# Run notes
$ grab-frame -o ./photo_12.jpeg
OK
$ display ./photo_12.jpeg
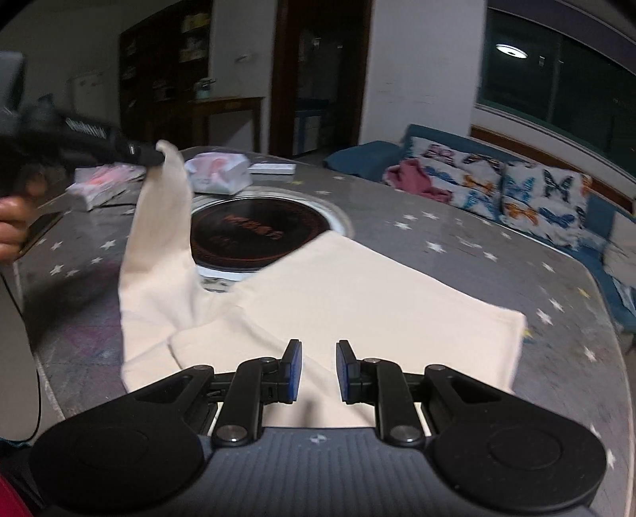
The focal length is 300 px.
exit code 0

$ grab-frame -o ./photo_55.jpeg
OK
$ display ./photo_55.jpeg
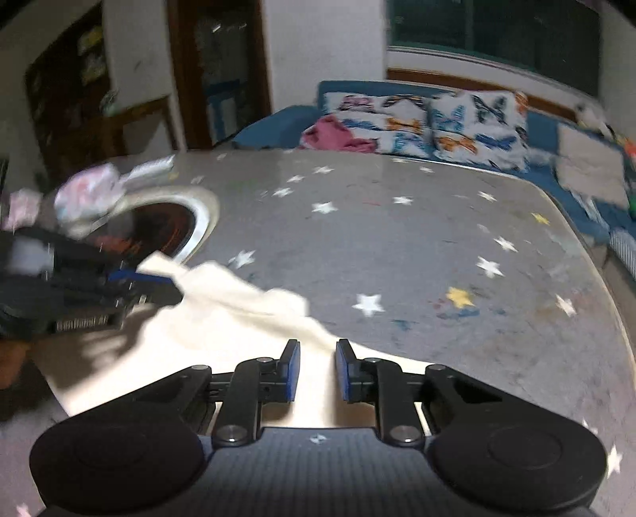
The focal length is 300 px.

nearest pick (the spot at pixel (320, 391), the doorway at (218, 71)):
the spot at pixel (320, 391)
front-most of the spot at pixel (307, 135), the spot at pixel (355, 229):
the spot at pixel (355, 229)
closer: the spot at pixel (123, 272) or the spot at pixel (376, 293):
the spot at pixel (123, 272)
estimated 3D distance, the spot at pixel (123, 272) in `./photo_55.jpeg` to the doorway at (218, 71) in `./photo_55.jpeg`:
395 cm
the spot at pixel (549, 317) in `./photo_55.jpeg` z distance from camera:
19 cm
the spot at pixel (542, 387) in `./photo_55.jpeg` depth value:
15 cm
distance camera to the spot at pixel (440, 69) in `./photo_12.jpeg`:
148 cm
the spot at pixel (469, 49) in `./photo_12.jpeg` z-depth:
131 cm
